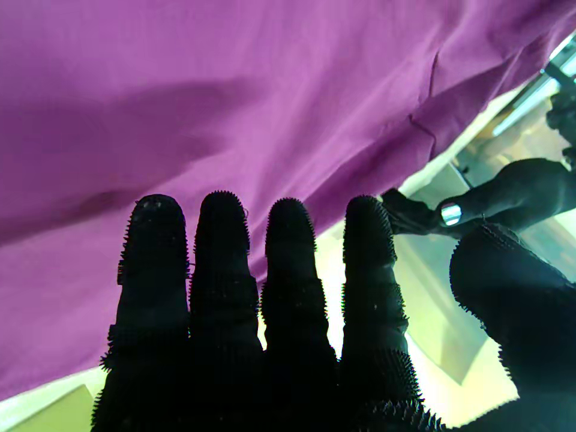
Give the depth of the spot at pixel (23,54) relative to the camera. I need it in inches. about 3.1 in
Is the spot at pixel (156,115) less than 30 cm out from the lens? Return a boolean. true
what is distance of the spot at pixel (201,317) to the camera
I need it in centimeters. about 8.8 cm
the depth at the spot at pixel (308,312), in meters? about 0.101 m
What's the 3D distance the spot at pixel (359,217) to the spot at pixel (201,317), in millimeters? about 58 mm
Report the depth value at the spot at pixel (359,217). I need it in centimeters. about 10.9 cm
